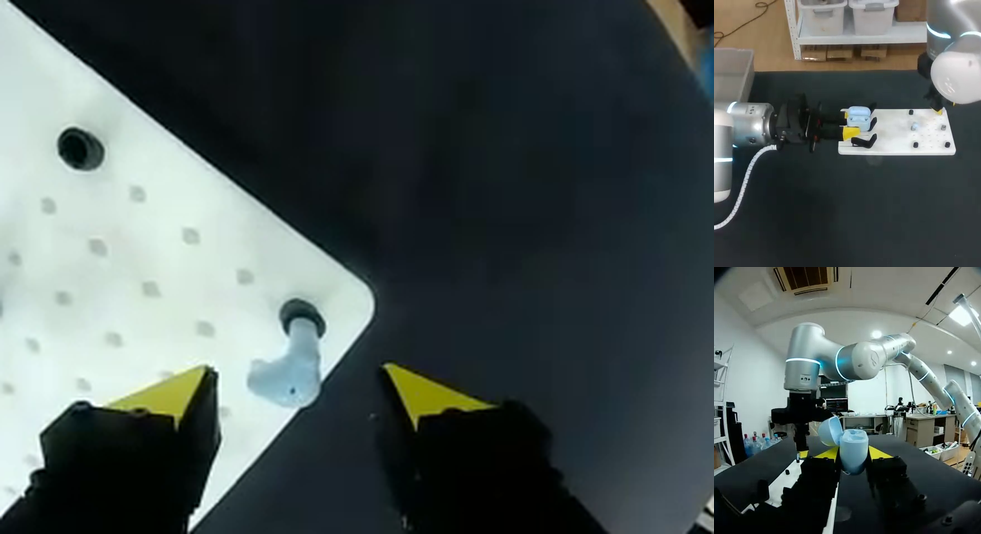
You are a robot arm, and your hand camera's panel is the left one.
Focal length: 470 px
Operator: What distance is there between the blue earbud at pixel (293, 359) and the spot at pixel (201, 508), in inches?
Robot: 3.2in
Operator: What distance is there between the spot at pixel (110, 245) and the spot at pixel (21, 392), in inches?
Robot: 2.4in
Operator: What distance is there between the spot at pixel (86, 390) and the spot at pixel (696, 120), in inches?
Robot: 11.5in
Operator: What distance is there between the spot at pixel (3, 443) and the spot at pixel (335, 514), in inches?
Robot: 4.8in
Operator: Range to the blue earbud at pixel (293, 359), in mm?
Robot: 112mm
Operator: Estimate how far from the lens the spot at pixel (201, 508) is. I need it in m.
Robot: 0.145m
